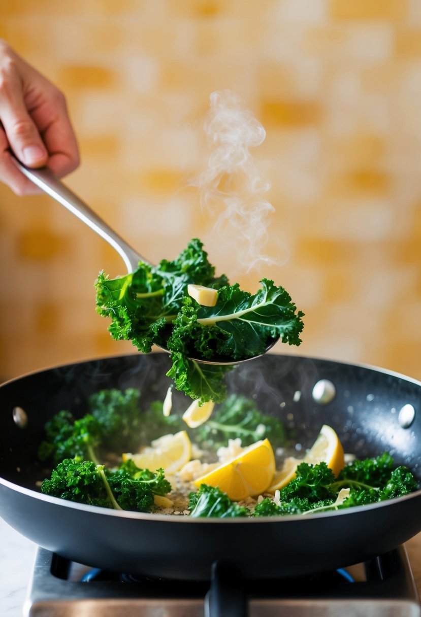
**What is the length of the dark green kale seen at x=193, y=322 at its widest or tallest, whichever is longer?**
around 5.6 in

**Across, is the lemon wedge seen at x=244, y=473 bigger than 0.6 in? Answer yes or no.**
yes

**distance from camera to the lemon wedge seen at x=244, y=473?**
Roughly 26.5 in from the viewpoint.

